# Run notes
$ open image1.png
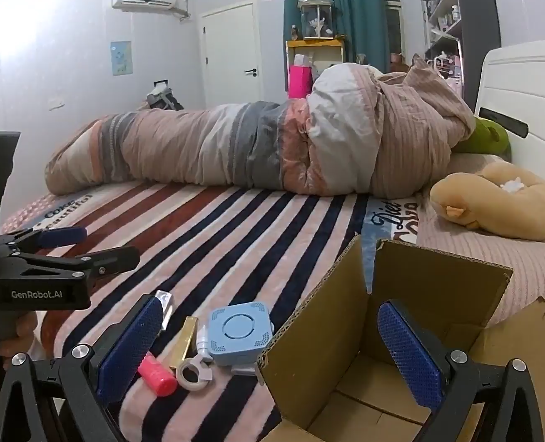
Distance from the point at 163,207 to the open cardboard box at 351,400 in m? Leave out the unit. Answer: 0.65
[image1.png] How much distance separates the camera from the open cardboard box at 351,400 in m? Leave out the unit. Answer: 0.23
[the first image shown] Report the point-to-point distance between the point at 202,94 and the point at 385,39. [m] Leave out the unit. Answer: 2.49
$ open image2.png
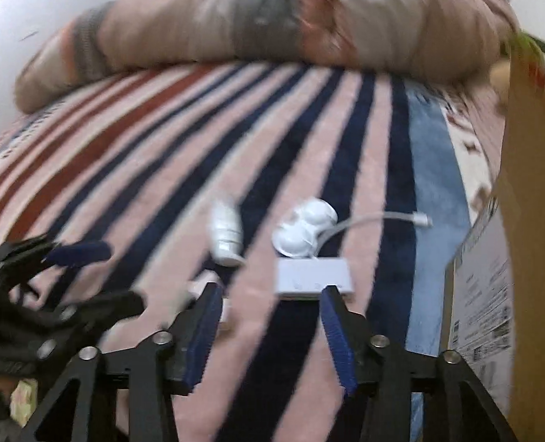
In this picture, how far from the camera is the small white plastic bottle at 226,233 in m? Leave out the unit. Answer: 0.19
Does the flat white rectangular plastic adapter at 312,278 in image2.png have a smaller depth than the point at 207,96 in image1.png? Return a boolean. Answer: True
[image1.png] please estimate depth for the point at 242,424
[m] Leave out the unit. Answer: 0.21
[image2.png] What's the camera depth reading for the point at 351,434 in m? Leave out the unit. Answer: 0.11
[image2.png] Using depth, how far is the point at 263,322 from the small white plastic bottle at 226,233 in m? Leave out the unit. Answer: 0.07
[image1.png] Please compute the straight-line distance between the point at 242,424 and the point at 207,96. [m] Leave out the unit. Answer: 3.79
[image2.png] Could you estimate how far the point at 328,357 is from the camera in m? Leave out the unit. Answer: 0.14
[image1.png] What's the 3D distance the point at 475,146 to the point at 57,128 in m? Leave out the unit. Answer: 2.81
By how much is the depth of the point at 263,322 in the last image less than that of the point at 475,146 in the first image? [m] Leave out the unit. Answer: 0.42
